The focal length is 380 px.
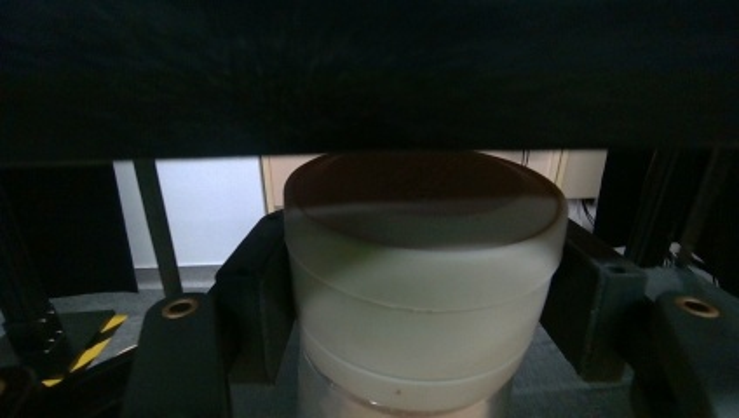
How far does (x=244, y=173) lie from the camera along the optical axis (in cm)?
138.0

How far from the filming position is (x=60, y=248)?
113.0 centimetres

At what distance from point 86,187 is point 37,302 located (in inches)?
14.41

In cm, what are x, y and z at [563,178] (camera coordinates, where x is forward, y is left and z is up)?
(151.7, -78.1, 12.5)

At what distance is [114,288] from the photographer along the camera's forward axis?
1200 mm

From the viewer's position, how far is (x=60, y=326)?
3.800 ft

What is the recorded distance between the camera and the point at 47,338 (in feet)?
3.647

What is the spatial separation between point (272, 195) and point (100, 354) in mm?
722

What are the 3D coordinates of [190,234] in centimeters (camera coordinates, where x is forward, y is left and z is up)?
(142.1, 67.4, -9.4)

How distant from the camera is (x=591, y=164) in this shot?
4.914 ft

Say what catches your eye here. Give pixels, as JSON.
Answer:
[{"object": "jar", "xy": [422, 279]}]

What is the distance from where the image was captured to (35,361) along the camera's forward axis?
1062 millimetres

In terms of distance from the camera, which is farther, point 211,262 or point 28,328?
point 211,262

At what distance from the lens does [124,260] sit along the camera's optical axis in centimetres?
118.2

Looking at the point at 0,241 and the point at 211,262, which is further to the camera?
the point at 211,262

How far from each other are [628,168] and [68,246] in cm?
178.1

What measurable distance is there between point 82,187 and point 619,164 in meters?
1.664
